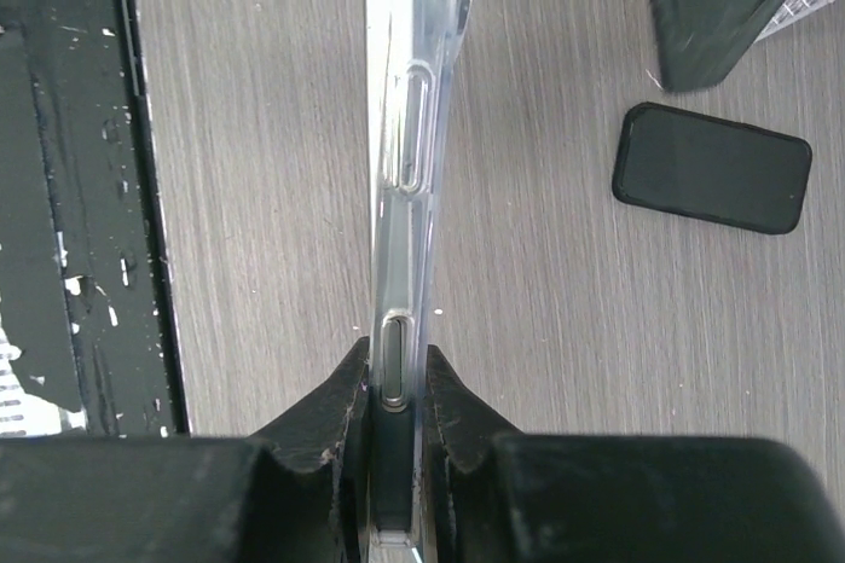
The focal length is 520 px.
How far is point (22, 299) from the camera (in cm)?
36.1
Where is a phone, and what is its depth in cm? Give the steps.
Pixel: (705, 168)
Opposite edges: (700, 218), (723, 120)
Apparent size = sqrt((723 - 700)^2 + (218 - 120)^2) = 101 px
Actual size ≈ 7.7 cm
Distance from the camera = focal length * actual size / apparent size = 520 * 7.7 / 101 = 39.6 cm
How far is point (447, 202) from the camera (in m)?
0.388
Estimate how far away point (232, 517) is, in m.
0.037
